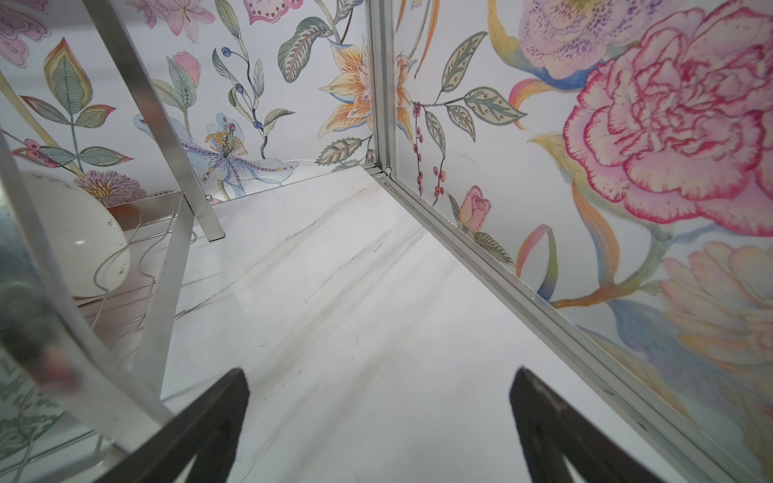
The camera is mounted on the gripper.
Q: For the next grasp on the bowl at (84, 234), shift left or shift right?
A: Relative to my fingers, the bowl at (84, 234) is on my left.
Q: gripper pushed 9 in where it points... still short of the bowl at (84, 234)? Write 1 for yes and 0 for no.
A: 0
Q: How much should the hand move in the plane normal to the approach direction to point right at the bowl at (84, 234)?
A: In gripper coordinates, pointing the fingers straight at the bowl at (84, 234) calls for a shift of 29.8 cm left and 4.3 cm down.
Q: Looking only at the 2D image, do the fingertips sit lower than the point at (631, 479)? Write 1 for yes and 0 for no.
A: 0.
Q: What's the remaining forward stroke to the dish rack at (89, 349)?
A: The axial distance from the jaws to the dish rack at (89, 349) is 1.5 cm.
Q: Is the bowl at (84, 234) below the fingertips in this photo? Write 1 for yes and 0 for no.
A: 0.
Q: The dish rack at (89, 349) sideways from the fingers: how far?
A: The arm's lateral step to align the jaws with the dish rack at (89, 349) is 11.2 cm left.
